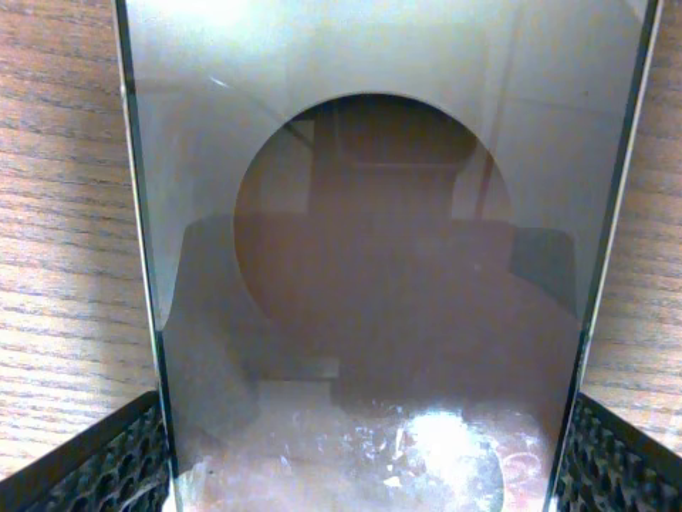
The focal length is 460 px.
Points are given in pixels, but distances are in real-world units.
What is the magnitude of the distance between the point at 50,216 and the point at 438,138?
0.072m

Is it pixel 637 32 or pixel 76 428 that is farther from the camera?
pixel 76 428

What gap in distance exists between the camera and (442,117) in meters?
0.077

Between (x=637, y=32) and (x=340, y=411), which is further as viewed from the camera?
(x=340, y=411)

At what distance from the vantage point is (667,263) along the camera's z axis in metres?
0.085

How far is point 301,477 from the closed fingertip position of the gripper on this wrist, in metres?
0.019

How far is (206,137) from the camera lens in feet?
0.262

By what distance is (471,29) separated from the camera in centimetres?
7.3

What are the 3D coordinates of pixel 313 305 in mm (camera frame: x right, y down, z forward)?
(-5, 9, 88)

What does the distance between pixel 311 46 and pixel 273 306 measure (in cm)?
4.6

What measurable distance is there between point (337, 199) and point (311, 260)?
1.2cm

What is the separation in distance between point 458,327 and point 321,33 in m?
0.058

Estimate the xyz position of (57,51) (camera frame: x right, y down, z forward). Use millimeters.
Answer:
(-47, -34, 78)

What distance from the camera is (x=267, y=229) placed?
0.276 ft

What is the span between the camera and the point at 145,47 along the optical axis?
0.250 feet

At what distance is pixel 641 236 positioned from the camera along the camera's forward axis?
83 mm

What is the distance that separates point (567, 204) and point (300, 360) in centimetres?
5.8

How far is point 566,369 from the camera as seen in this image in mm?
91

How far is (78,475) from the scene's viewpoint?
69mm

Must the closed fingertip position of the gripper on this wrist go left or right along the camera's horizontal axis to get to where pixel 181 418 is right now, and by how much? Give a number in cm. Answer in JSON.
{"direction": "left", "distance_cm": 3.7}

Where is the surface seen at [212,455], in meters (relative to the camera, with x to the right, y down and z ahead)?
(-0.027, 0.042, 0.099)

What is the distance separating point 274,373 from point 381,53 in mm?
62

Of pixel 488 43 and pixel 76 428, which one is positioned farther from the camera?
pixel 76 428

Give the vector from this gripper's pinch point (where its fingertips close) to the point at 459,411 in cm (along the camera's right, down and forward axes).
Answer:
(2.0, -0.2, -0.1)
